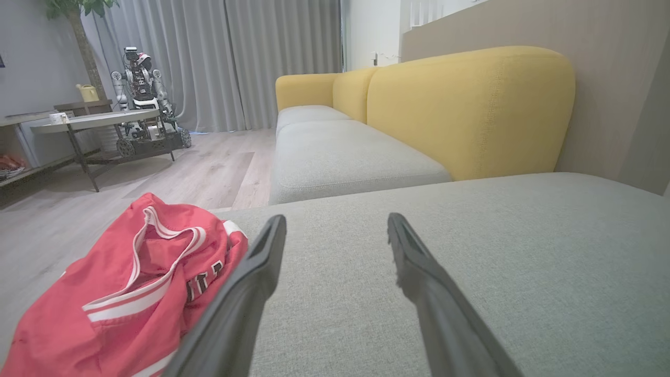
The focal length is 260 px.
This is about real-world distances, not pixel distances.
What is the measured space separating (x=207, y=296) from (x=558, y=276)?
401mm

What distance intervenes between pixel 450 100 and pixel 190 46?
3623 millimetres

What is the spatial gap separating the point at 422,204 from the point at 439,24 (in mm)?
1343

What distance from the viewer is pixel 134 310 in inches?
8.12

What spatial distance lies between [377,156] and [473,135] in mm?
286

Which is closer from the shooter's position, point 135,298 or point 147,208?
point 135,298

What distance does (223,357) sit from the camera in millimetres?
55

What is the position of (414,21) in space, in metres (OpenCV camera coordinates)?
(0.543, -1.215, 1.717)

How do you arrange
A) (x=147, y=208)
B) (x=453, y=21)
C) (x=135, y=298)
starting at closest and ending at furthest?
(x=135, y=298)
(x=147, y=208)
(x=453, y=21)

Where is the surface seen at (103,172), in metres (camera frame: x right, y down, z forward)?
(-1.925, -0.227, 2.054)

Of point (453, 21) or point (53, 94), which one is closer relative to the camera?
point (453, 21)

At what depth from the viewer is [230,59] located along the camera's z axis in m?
3.31

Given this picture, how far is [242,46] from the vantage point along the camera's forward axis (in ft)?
10.77

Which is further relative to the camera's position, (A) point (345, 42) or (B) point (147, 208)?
(A) point (345, 42)

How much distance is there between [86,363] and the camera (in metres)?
0.18

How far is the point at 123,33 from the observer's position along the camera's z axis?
3000 millimetres

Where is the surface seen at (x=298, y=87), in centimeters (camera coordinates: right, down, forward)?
(-39.4, -120.9, 274.5)

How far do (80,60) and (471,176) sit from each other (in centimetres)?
388.4

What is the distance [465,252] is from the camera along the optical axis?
0.34 meters

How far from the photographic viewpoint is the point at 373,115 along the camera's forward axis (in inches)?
62.51

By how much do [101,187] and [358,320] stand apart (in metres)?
2.24

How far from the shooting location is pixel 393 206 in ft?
1.54

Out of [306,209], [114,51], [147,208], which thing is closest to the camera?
[147,208]
